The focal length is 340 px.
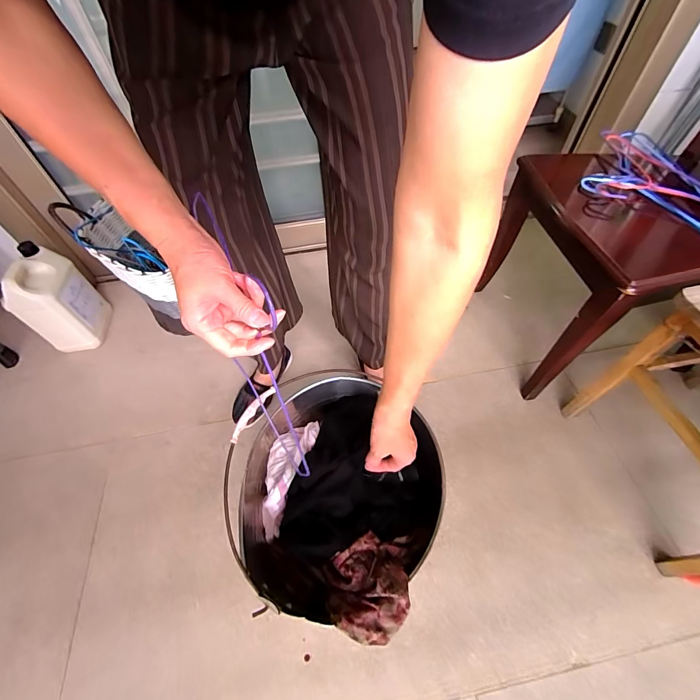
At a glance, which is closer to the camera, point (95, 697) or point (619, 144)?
point (95, 697)

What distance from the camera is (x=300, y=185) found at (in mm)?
1132

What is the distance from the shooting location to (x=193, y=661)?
0.610m

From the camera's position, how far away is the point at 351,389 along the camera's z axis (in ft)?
2.019

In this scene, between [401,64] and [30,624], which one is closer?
[401,64]

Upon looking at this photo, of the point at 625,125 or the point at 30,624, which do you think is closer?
the point at 30,624

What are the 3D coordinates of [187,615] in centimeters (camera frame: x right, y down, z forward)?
(-30.7, 50.2, 65.0)

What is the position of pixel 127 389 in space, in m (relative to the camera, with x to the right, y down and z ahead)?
(-0.612, 0.108, 0.944)

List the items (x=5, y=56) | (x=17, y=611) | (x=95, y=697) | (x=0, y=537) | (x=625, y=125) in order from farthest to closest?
(x=625, y=125)
(x=0, y=537)
(x=17, y=611)
(x=95, y=697)
(x=5, y=56)

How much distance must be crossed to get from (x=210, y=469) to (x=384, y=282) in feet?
1.935

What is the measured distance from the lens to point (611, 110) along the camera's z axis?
3.371ft

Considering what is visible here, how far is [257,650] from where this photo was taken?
24.34 inches

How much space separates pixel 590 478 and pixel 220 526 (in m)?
0.833

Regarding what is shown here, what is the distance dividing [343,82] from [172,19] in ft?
0.655

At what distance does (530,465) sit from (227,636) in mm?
712

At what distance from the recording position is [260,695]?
22.92 inches

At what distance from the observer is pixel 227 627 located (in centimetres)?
63.5

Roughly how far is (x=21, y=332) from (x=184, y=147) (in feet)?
3.194

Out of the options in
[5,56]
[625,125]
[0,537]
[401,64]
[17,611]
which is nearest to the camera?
[5,56]

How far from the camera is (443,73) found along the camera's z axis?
0.593ft

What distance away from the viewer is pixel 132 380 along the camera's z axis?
37.47 inches

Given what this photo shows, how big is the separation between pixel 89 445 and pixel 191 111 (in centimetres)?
82.6

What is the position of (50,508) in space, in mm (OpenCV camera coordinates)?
(-670, 355, 770)
